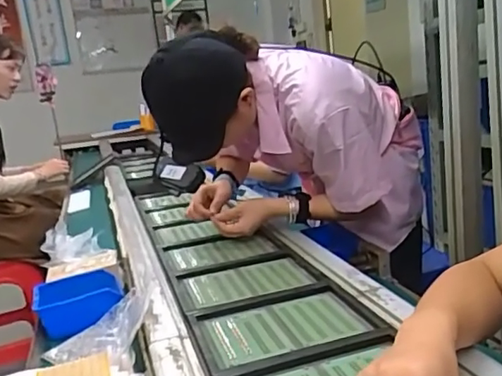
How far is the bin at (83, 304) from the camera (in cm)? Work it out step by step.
Edge pixels: (38, 318), (116, 279)
True size ≈ 14.9 cm
Apparent size = sqrt((116 - 38)^2 + (318 - 279)^2) = 87 px
Focal length ≈ 550 px
Depth = focal length * true size / apparent size = 550 * 14.9 / 87 = 94.2 cm
